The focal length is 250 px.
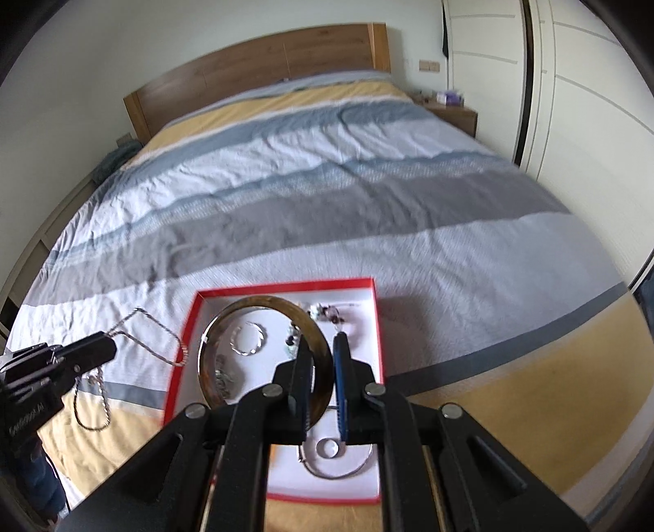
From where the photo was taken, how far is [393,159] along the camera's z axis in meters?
0.491

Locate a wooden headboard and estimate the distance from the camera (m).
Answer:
(262, 70), 1.159 m

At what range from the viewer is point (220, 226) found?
413 millimetres

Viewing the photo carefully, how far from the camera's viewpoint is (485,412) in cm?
17.1

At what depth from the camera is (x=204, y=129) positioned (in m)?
1.018

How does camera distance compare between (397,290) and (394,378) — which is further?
(397,290)

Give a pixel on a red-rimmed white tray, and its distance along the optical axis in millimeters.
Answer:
(378, 323), 212 millimeters

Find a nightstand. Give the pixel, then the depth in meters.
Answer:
(454,111), 1.166 meters

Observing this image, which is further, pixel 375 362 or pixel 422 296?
pixel 422 296

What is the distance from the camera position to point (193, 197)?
0.517 meters

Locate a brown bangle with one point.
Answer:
(263, 303)

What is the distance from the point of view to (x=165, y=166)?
0.806 meters

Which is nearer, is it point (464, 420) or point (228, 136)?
point (464, 420)

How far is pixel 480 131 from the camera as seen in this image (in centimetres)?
120.9

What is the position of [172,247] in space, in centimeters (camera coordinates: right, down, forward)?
(-27.5, -5.2, 39.6)

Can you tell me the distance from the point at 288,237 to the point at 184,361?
0.219 metres

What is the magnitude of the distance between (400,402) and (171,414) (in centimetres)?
23.7

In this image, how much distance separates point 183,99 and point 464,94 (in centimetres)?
192.8

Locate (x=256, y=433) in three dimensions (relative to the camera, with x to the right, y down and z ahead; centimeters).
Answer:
(-1.9, 4.4, 5.9)

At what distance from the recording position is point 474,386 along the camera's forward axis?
0.190 meters
